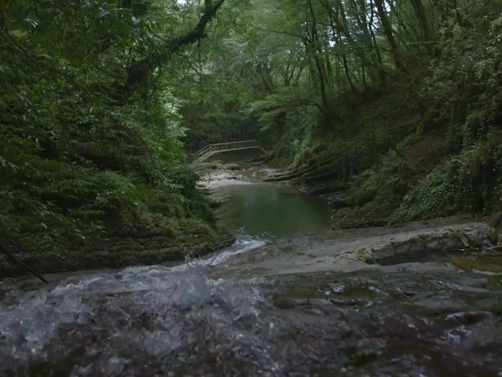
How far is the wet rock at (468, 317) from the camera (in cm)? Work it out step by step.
Endpoints: (445, 318), (491, 315)
Actual size ≈ 34.0 cm
Size in the image = √((491 - 445)² + (318 - 315)²) = 46 px
Focal length ≈ 410 px
Distance from the camera = focal length · actual size / size in the image = 410 · 34.0 / 46 = 303.0 cm
